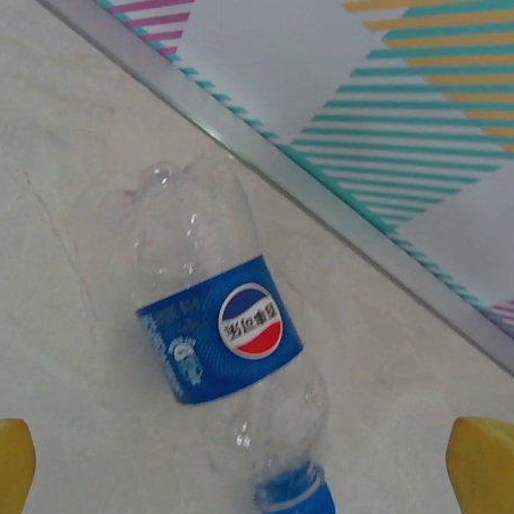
Operator: tcp to the blue label at (177, 348) along the approach axis, how far
In centimetres, please. Round it. Write numbers in words.
Robot: Seven centimetres
Operator: tcp to the grey rail at (324, 205) along the approach axis, how far
In centimetres, please. Round it. Write numbers in words.
Robot: Twenty centimetres
Operator: Sideways distance, fingertips to the grey rail at (324, 205), in centimetres? Round it. Write numbers in words.
Robot: Right five centimetres
Operator: Which way, and how far, should the hand shift sideways to be centered on the blue label at (177, 348), in centimetres? Round it. Write numbers in words.
Robot: Left two centimetres
